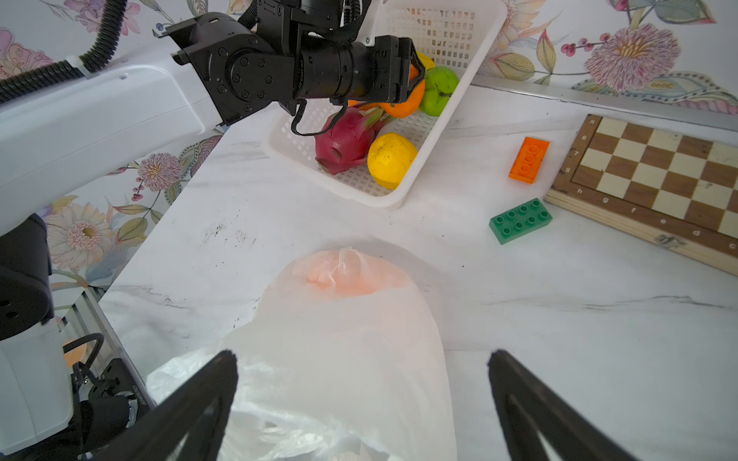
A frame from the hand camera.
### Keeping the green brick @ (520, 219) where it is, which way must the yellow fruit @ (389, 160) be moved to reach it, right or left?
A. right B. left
A

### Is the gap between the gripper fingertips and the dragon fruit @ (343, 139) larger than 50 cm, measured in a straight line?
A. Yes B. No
B

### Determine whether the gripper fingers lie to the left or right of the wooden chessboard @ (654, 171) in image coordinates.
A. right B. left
B

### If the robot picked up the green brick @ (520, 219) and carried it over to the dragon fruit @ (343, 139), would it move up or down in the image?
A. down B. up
B

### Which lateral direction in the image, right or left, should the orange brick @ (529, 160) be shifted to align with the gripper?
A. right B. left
B

